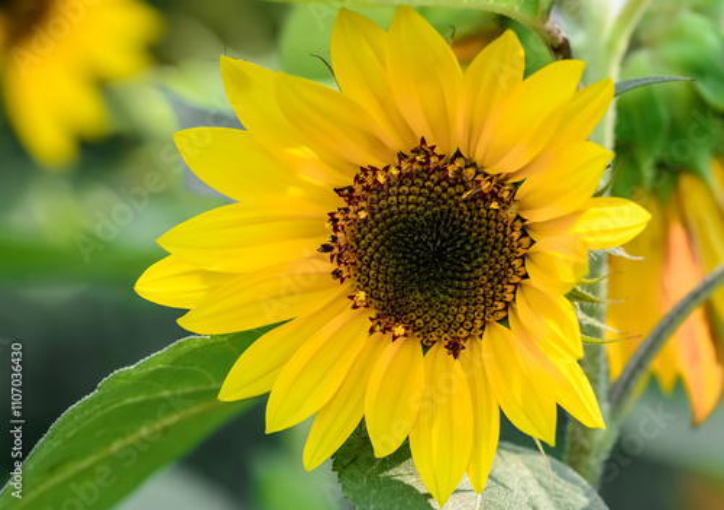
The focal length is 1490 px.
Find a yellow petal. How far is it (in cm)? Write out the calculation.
Pixel: (632, 291)
Edge pixels: (614, 378), (656, 202)
Size in the image = sqrt((656 - 614)^2 + (378 - 202)^2) = 181 px
Physical size: about 6.4 cm
Distance from the camera = focal length * physical size / size in the image = 1490 * 6.4 / 181 = 52.7 cm
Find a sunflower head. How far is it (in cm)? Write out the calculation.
Pixel: (401, 242)
Edge pixels: (358, 16), (449, 494)
Size in the image = sqrt((449 - 358)^2 + (494 - 16)^2) = 487 px
Physical size: about 14.0 cm
Distance from the camera = focal length * physical size / size in the image = 1490 * 14.0 / 487 = 42.8 cm
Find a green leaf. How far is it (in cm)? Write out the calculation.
Pixel: (645, 81)
Edge pixels: (616, 87), (692, 78)
Size in the image = sqrt((692 - 616)^2 + (87 - 78)^2) = 77 px
Physical size: about 2.1 cm
Distance from the camera = focal length * physical size / size in the image = 1490 * 2.1 / 77 = 40.6 cm
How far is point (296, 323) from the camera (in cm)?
43.9
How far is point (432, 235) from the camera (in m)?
0.453
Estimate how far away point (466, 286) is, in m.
0.445
